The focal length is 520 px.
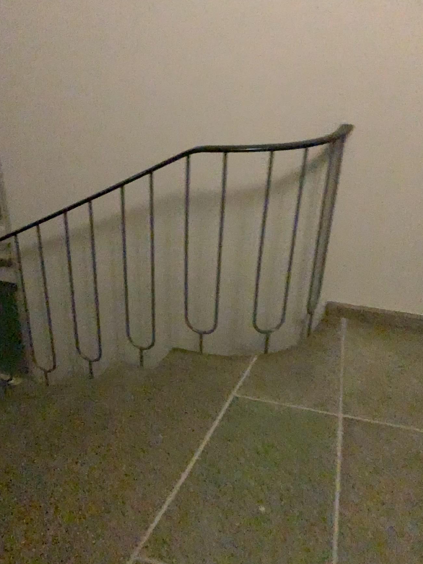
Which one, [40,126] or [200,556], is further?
[40,126]

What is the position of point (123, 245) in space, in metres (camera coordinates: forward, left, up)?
(2.38, 0.41, 0.17)

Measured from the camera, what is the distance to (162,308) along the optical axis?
2.59m

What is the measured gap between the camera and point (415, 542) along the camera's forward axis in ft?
4.94

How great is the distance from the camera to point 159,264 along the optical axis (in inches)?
99.6

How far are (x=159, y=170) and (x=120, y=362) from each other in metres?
1.02

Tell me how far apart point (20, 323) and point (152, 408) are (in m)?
1.24

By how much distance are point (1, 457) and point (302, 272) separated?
1.52m

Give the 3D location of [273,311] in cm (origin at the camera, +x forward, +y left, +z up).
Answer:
(245, -30, -14)

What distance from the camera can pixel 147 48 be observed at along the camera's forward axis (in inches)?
85.5

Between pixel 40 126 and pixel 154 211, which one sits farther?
pixel 40 126

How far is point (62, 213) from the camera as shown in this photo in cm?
245

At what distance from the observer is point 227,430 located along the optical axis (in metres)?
1.87

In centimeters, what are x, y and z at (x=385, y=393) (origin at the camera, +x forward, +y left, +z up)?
(206, -69, -44)

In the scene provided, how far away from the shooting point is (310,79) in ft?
6.79

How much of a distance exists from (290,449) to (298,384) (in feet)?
1.16

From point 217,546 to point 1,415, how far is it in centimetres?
154

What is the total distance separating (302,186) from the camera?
90.1 inches

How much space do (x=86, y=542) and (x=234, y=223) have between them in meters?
1.46

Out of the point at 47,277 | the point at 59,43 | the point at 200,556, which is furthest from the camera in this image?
the point at 47,277

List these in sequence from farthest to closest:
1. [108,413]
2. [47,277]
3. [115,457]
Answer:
[47,277] > [108,413] > [115,457]

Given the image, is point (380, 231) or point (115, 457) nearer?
point (115, 457)

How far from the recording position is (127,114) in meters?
2.34
